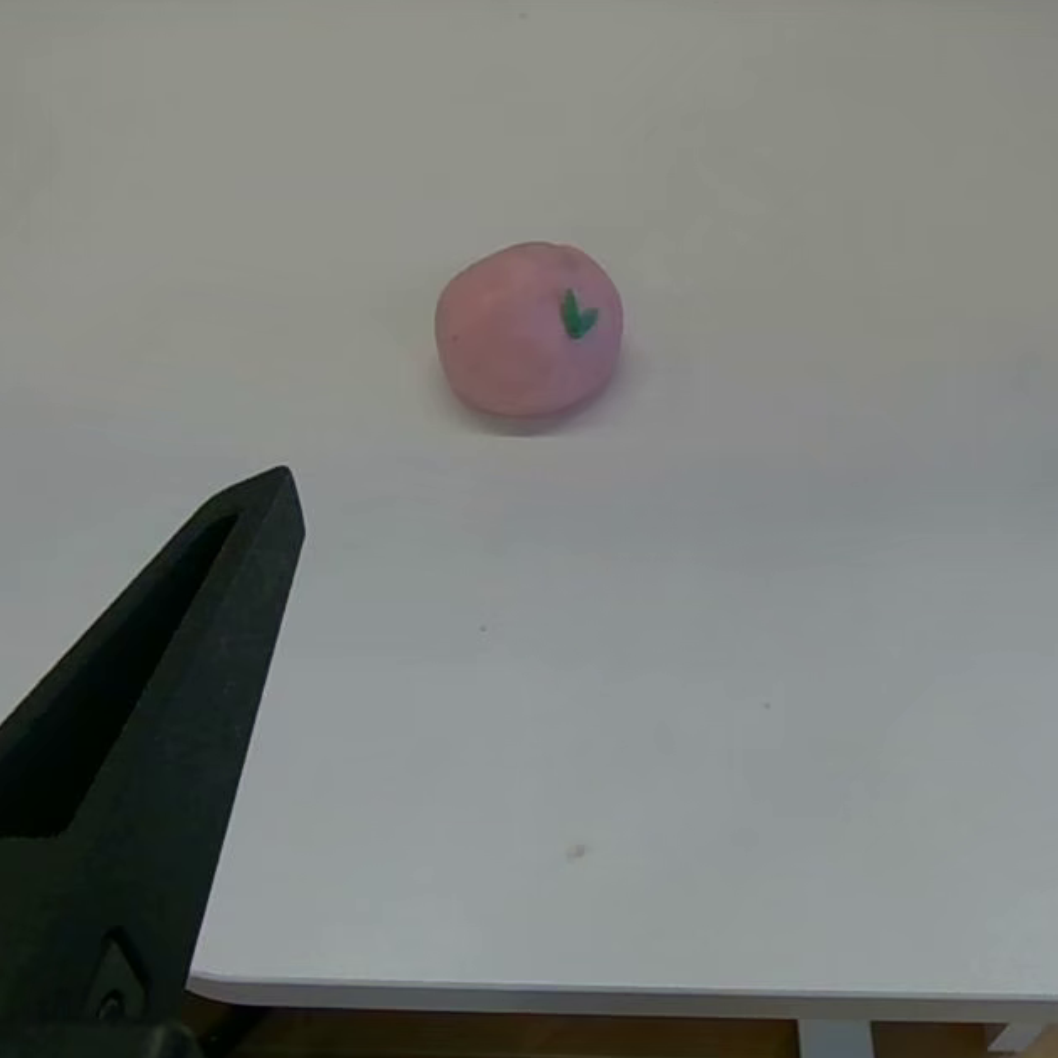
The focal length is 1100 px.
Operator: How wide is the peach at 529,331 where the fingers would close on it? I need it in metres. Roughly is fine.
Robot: 0.06 metres
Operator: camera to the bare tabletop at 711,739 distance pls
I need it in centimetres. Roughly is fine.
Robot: 28 centimetres
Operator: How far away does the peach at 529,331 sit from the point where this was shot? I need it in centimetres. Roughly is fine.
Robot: 34 centimetres
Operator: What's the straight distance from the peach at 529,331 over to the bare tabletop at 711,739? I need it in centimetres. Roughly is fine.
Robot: 14 centimetres
